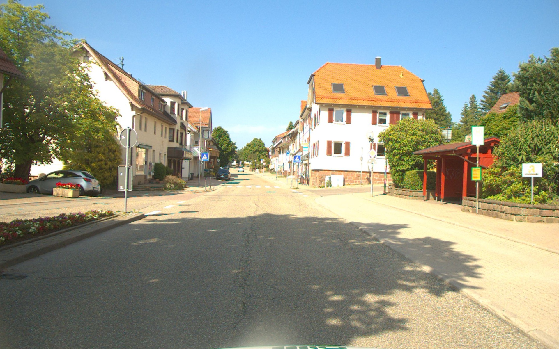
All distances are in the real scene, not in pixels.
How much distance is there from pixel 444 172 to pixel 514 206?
7199mm

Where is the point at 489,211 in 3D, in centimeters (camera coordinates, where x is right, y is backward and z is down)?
(745, -1701, 137)

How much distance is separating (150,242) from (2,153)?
18.3m

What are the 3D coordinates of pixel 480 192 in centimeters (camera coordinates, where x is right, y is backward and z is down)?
(775, -1859, 80)

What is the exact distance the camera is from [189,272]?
282 inches

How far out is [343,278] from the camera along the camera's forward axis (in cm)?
689

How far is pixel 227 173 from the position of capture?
233 feet

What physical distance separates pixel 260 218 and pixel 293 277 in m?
8.52

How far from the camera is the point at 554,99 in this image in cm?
1811

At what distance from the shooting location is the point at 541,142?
55.5 ft

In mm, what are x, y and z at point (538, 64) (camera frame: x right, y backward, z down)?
(9990, -18439, -3999)

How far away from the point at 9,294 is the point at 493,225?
1278 cm

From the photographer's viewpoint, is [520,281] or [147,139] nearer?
[520,281]

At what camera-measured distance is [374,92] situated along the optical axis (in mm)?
44363

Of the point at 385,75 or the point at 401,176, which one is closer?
the point at 401,176

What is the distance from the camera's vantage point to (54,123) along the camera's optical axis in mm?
26295

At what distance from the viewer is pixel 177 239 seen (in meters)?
10.5

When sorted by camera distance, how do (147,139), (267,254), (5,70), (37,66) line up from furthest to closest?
(147,139), (37,66), (5,70), (267,254)

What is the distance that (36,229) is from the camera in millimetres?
9244

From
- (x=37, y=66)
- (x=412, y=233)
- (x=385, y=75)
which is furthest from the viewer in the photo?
(x=385, y=75)

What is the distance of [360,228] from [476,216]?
237 inches

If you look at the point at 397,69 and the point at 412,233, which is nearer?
the point at 412,233

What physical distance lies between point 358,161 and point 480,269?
35793mm
